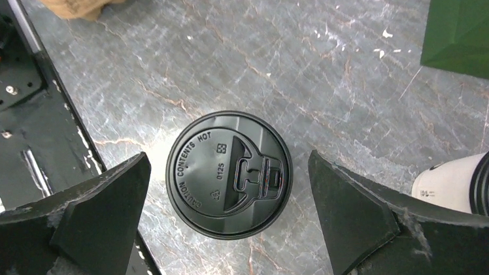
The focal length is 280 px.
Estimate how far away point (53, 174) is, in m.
0.32
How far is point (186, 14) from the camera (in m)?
0.35
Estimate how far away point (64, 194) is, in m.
0.09
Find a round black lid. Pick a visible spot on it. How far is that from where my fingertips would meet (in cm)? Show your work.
Where the fingertips would meet: pixel (228, 159), depth ~ 15.0 cm
Round black lid: pixel (229, 162), depth ~ 18.5 cm
Forward = object depth - fingertip depth = 18.5 - 15.0 = 3.5 cm
Right of the fingertips ~ 0.1 cm
Down from the fingertips ~ 0.6 cm
Total distance = sqrt(forward**2 + right**2 + down**2) = sqrt(3.5**2 + 0.1**2 + 0.6**2) = 3.6 cm
